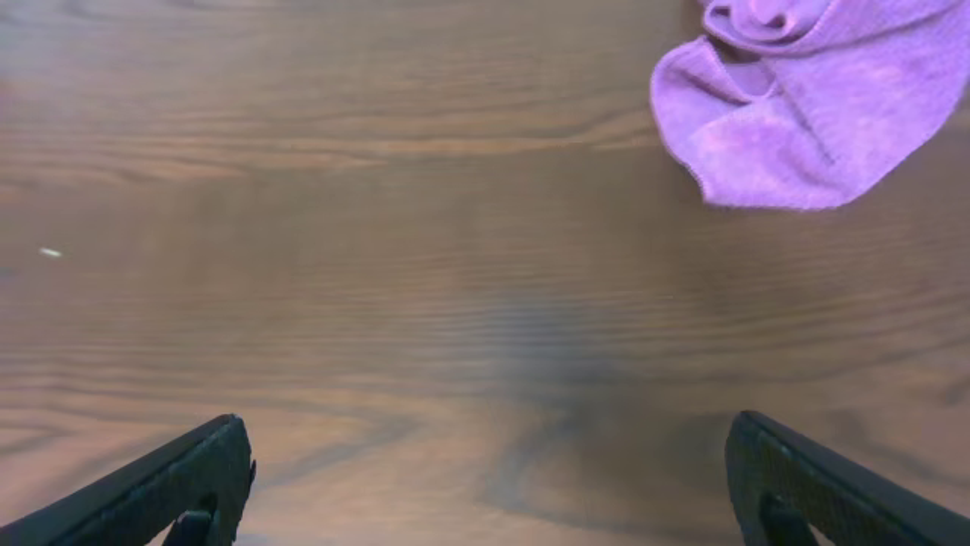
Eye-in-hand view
Do you know how far the fingertips are from the purple cloth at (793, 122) in m? Answer in JSON.
=> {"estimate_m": 0.307}
